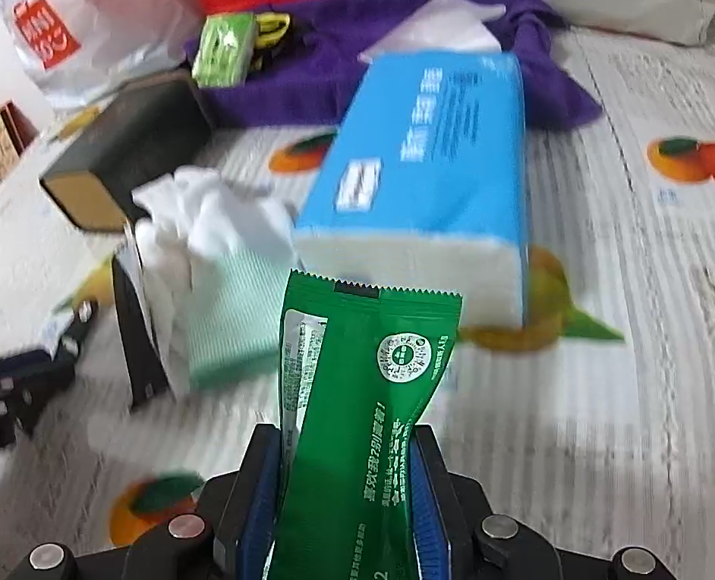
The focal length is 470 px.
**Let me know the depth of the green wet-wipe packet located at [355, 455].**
Depth: 11.0 cm.

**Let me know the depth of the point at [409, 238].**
Depth: 16.5 cm.

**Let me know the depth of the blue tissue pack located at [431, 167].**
Depth: 17.9 cm.

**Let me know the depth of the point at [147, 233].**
Depth: 23.3 cm.

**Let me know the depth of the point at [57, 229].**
Depth: 34.3 cm.

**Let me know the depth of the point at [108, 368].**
Depth: 22.9 cm.

